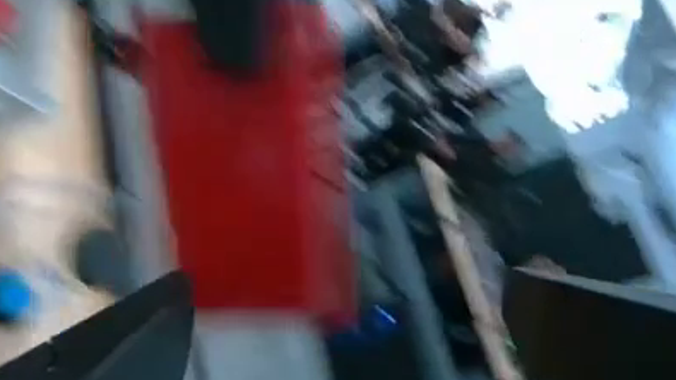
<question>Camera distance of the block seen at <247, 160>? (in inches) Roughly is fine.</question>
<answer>4 inches</answer>
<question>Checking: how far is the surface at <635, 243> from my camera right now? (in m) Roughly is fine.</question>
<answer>3.36 meters</answer>
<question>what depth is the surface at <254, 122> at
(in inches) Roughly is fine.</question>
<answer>4 inches</answer>
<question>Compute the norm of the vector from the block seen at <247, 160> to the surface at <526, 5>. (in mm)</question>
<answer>4055 millimeters</answer>
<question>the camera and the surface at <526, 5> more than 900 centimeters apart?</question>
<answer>nope</answer>
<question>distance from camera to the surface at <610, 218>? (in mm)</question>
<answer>3436 millimeters</answer>
